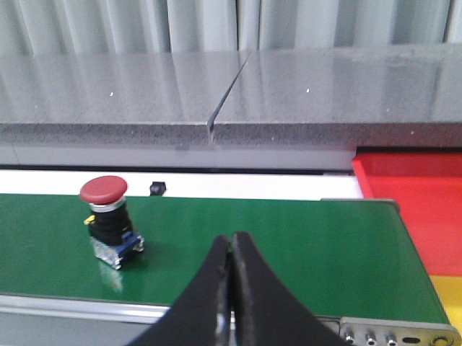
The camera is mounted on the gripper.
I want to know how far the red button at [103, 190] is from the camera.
28.0 cm
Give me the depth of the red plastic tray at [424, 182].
52.9 cm
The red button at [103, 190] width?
3.5 cm
